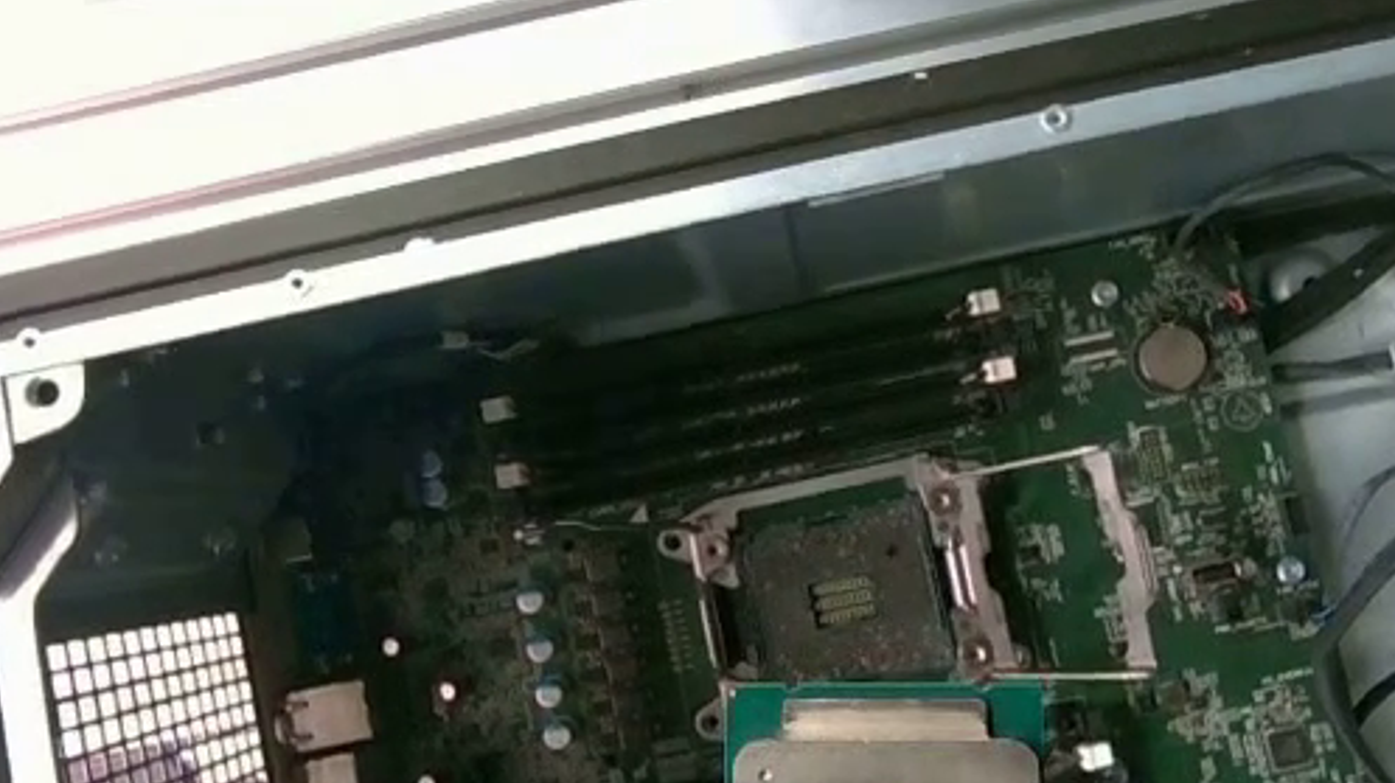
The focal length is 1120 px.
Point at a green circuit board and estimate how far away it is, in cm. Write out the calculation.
Pixel: (540, 649)
Opposite edges: (381, 746), (1315, 578)
Size in the image = √((1315 - 381)² + (746 - 578)²) = 949 px
Physical size ≈ 28.4 cm
Distance from the camera = focal length × physical size / size in the image = 1120 × 28.4 / 949 = 33.5 cm
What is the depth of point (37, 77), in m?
0.375
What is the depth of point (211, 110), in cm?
37.6
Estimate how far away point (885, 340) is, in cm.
34.3
